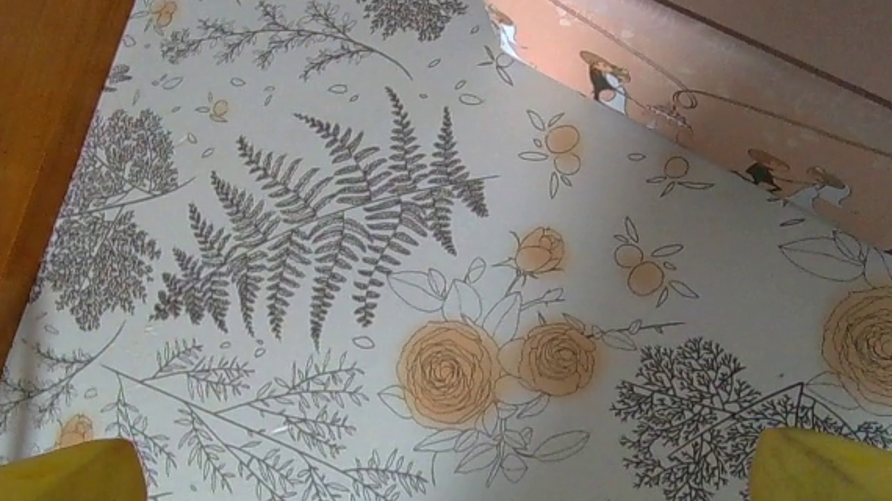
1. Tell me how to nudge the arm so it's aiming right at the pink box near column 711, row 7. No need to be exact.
Translate 6 centimeters right and 6 centimeters up.
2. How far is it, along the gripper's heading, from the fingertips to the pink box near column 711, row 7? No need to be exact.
About 9 centimeters along the axis.
